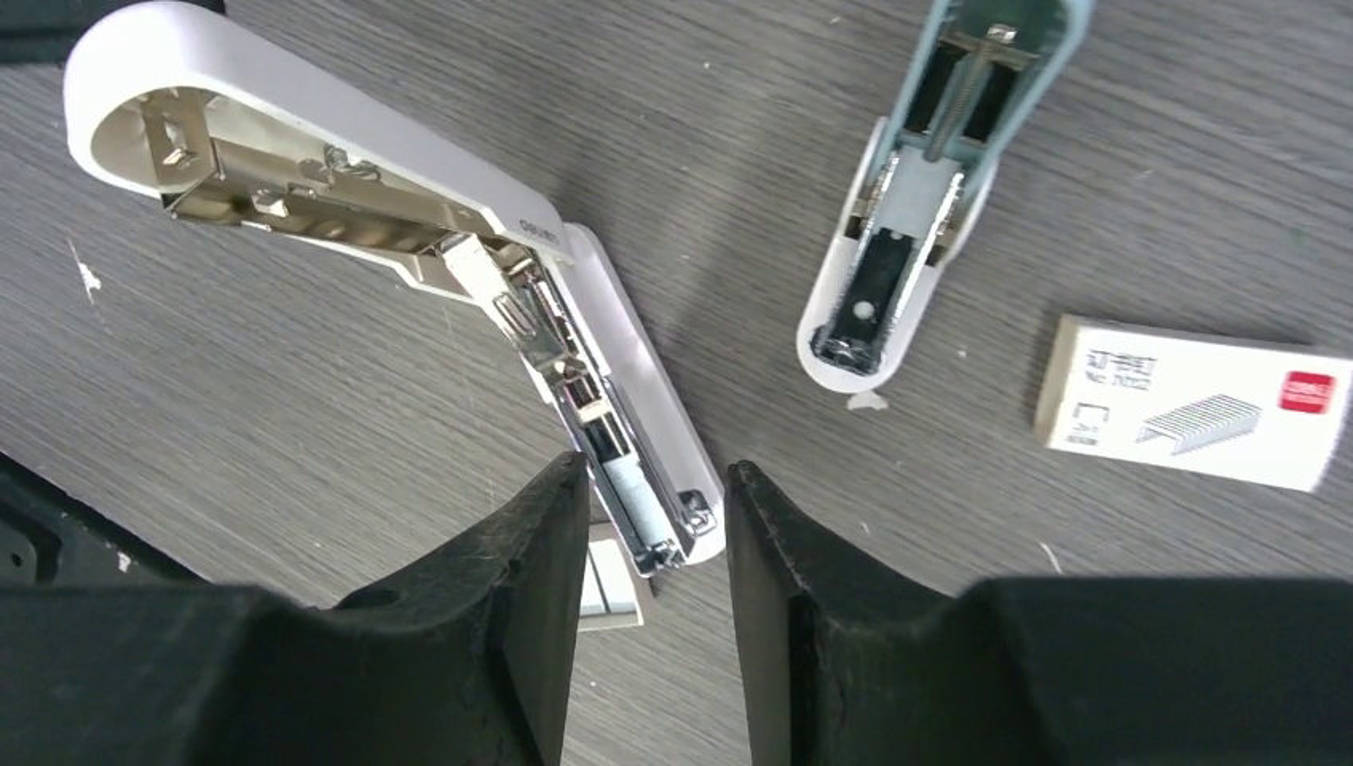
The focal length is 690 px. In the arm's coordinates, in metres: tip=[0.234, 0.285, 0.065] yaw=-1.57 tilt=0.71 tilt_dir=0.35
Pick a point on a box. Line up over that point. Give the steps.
Box: at (1176, 399)
Going straight down, the gripper lands at: (709, 414)
Gap right in the picture ≈ 0.109 m
Gap up in the picture ≈ 0.015 m
Picture right, in the arm's axes = (cos(yaw), sin(yaw)) = (cos(-1.57), sin(-1.57)) = (0.001, -1.000)
Picture up, in the arm's axes = (-sin(yaw), cos(yaw)) = (1.000, 0.001)
Move = gap right · picture right + gap up · picture up = 0.109 · (0.001, -1.000) + 0.015 · (1.000, 0.001) = (0.015, -0.109) m
Target = tip + move = (0.234, 0.285) + (0.015, -0.109) = (0.249, 0.176) m
Distance to move = √(0.015² + (-0.109)²) = 0.110 m
Lined up already (within 0.02 m)? 0.110 ≥ 0.02, so no
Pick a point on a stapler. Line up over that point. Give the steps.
Stapler: at (213, 126)
Going straight down, the gripper lands at: (709, 414)
Gap right in the picture ≈ -0.055 m
Gap up in the picture ≈ 0.067 m
Picture right, in the arm's axes = (cos(yaw), sin(yaw)) = (cos(-1.57), sin(-1.57)) = (0.001, -1.000)
Picture up, in the arm's axes = (-sin(yaw), cos(yaw)) = (1.000, 0.001)
Move = gap right · picture right + gap up · picture up = -0.055 · (0.001, -1.000) + 0.067 · (1.000, 0.001) = (0.067, 0.055) m
Target = tip + move = (0.234, 0.285) + (0.067, 0.055) = (0.301, 0.340) m
Distance to move = √(0.067² + 0.055²) = 0.087 m
Lined up already (within 0.02 m)? 0.087 ≥ 0.02, so no
